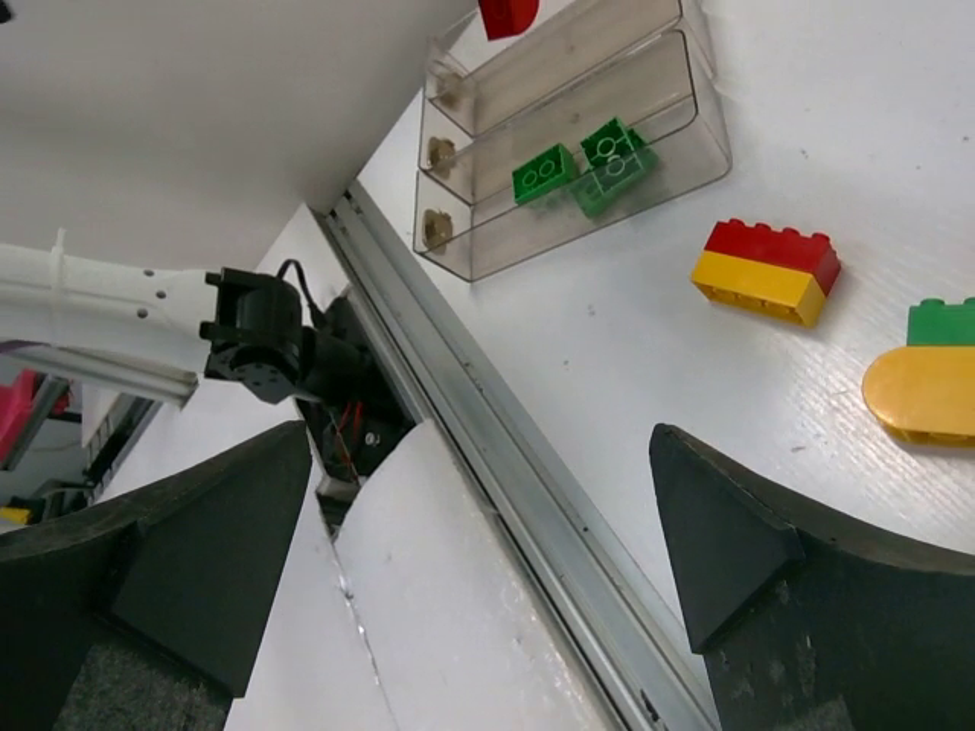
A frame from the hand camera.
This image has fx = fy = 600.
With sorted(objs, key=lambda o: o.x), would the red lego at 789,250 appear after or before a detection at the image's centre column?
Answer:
after
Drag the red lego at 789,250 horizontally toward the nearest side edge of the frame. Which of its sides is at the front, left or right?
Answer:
right
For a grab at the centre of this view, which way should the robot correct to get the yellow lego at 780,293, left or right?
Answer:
right
